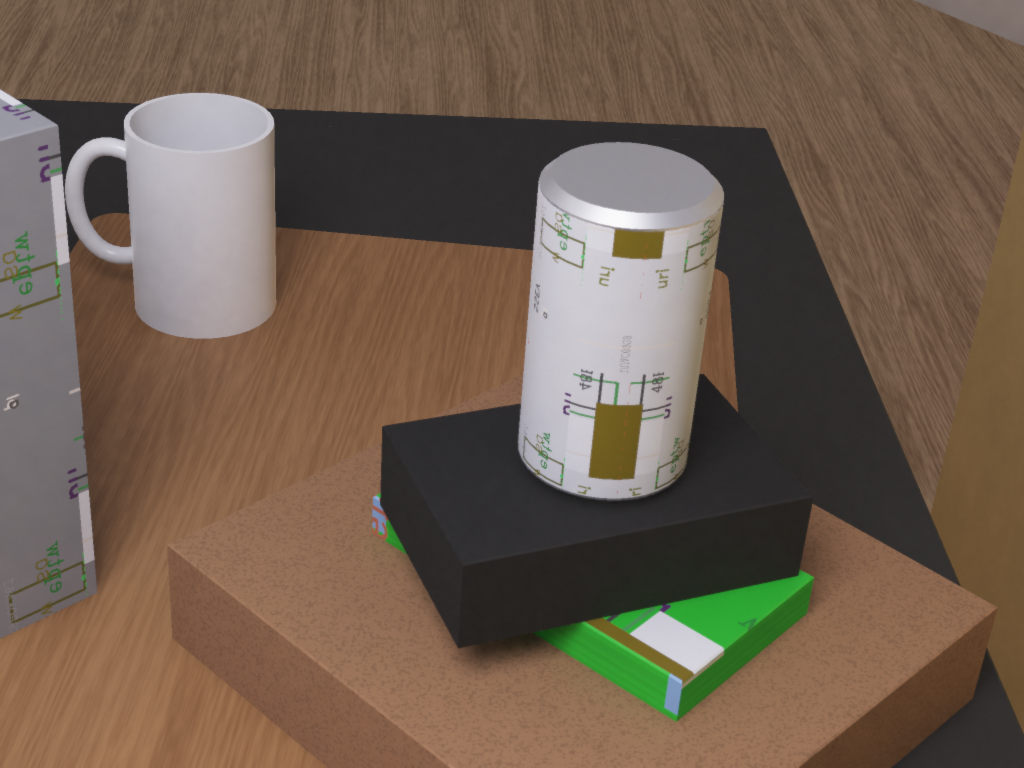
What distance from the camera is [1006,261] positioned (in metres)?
1.295

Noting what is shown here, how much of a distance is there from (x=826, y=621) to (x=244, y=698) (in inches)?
9.44

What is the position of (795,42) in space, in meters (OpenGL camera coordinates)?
(0.521, 0.627, -3.148)

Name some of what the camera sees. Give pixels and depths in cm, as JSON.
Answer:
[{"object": "can", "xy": [617, 318], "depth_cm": 60.1}, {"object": "box", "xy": [577, 549], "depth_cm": 62.9}]

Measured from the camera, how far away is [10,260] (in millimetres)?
649

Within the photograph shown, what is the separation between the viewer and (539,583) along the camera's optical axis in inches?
24.82

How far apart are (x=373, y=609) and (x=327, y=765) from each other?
63mm

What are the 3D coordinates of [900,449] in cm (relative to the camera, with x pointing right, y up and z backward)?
(20.3, -3.4, -89.8)

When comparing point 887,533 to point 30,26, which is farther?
point 30,26

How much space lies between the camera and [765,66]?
3037 mm

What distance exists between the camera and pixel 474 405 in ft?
2.660

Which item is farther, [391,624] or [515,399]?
[515,399]

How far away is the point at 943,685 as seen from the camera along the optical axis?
0.700 meters

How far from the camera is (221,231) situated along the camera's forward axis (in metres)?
0.914

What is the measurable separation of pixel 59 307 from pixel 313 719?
0.624 ft

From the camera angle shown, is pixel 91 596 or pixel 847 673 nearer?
pixel 847 673

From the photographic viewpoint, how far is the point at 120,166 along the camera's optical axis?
112.4 centimetres

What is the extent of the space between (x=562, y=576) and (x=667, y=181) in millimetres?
150
